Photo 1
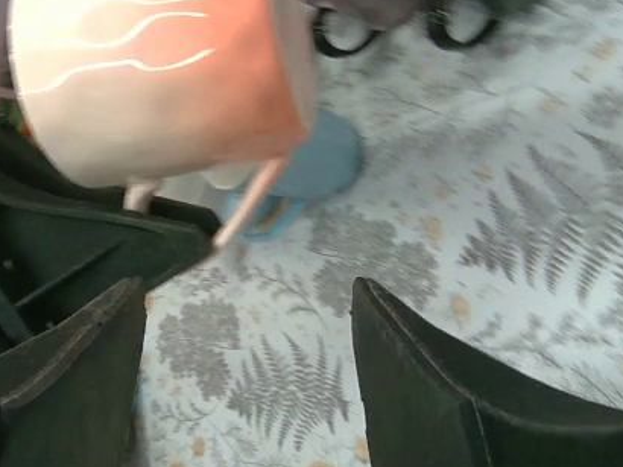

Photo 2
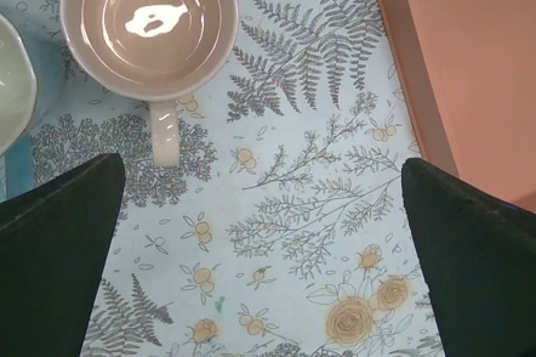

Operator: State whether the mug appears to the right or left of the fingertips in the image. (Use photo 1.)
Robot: left
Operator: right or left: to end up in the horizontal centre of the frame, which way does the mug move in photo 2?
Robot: right
